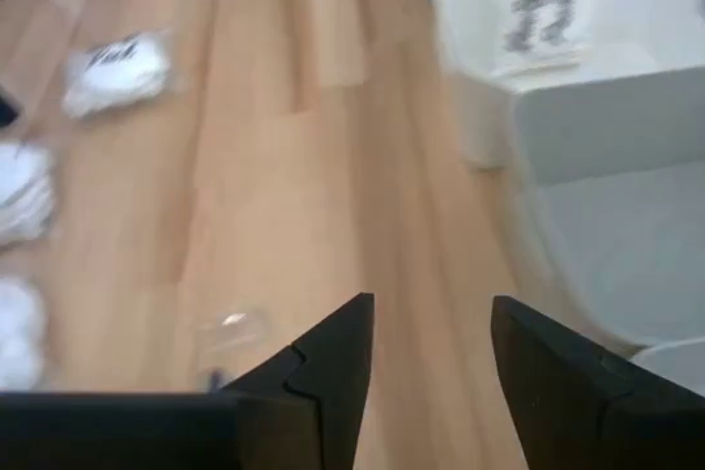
Versus the white packet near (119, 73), is the bin near (663, 193) further right or further left in the image?
Answer: right
Does the white packet come in narrower than 30 mm? Yes or no?
Answer: no
In the photo, compared with the white packet, is the bin near (663, 193) down or up?
Answer: down
